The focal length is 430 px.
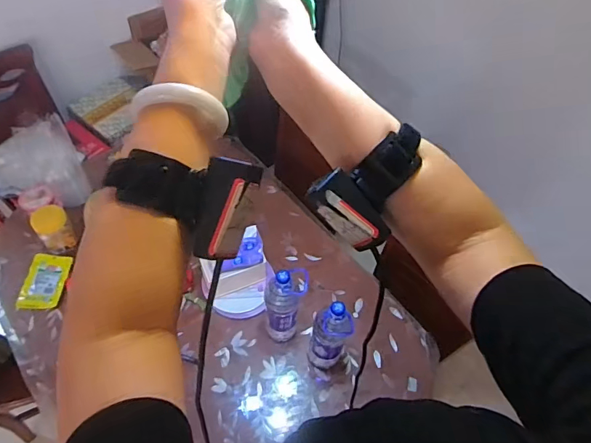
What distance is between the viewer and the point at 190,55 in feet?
0.989

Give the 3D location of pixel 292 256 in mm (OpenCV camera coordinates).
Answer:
(-9, 107, 1305)

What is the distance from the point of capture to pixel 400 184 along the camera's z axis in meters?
0.335

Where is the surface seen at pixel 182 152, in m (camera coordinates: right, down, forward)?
(-0.079, -0.048, 0.298)

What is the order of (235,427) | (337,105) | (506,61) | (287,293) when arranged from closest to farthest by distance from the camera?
(337,105)
(287,293)
(235,427)
(506,61)

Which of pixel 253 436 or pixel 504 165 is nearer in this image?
pixel 253 436

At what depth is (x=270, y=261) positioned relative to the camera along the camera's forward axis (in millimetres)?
1301

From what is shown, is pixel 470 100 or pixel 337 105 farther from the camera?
pixel 470 100

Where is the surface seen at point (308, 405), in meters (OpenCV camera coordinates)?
(0.032, 0.460, 1.073)

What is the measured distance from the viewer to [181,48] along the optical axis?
29.7 cm

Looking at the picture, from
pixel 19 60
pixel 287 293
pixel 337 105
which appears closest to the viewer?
pixel 337 105

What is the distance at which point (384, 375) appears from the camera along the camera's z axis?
3.764 feet

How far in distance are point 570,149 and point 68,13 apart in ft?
5.962

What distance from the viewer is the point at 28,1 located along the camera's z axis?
1.430 m

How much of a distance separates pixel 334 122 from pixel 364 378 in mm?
965

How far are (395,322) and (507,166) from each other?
98.0 centimetres

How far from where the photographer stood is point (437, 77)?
1.856 m

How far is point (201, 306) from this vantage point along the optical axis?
1212 millimetres

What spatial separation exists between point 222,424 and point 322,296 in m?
0.434

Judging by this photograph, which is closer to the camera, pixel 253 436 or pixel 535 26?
pixel 253 436

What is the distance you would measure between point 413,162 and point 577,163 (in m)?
1.482

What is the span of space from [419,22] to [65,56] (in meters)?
1.370

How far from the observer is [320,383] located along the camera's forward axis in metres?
1.113
